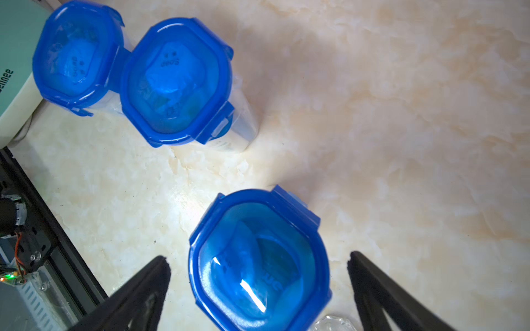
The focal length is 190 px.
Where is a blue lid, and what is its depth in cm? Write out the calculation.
Position in the image: (259, 292)
Opposite edges: (188, 266), (326, 255)
Span in pixels = √((326 − 188)² + (266 − 255)²) = 138 px
Real span ≈ 8.7 cm
Distance = focal length × real span / span in pixels = 190 × 8.7 / 138 = 12.0 cm
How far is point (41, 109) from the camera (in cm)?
34.7
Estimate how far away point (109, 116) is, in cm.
31.7
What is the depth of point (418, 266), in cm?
22.1
